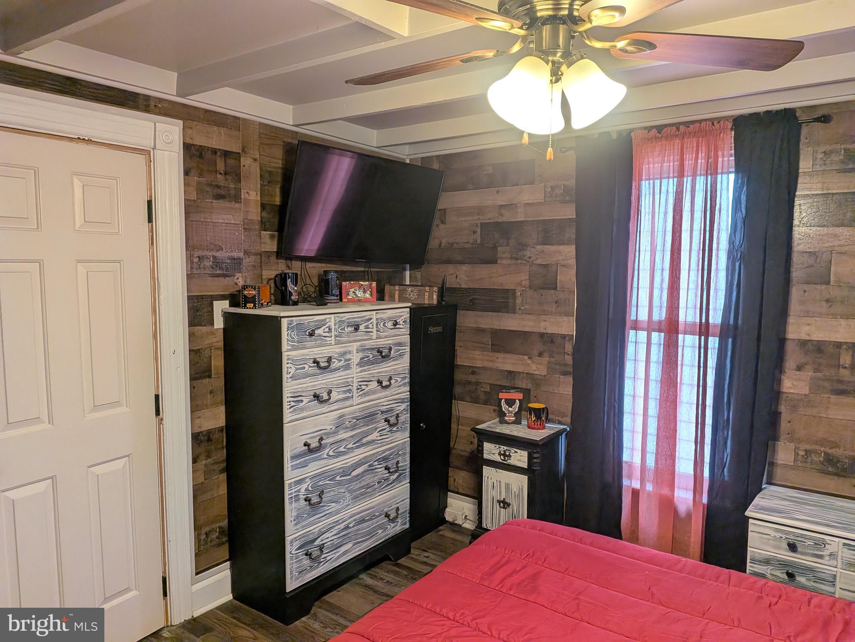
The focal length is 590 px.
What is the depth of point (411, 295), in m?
3.402
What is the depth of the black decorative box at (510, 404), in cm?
322.3
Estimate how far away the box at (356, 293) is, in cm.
317.3
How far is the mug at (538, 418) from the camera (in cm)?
311.7
